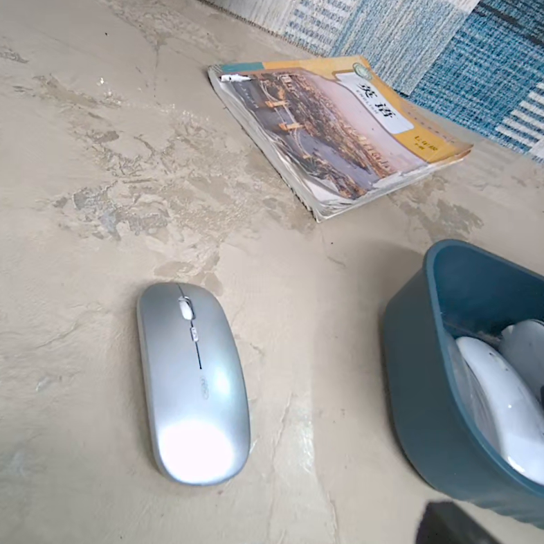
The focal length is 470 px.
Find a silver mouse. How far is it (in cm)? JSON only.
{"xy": [191, 356], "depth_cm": 24.9}
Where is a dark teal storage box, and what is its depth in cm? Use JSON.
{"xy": [472, 293], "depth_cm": 35.0}
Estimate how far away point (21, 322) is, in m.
0.25
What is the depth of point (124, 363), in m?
0.26
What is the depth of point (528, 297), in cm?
34.6
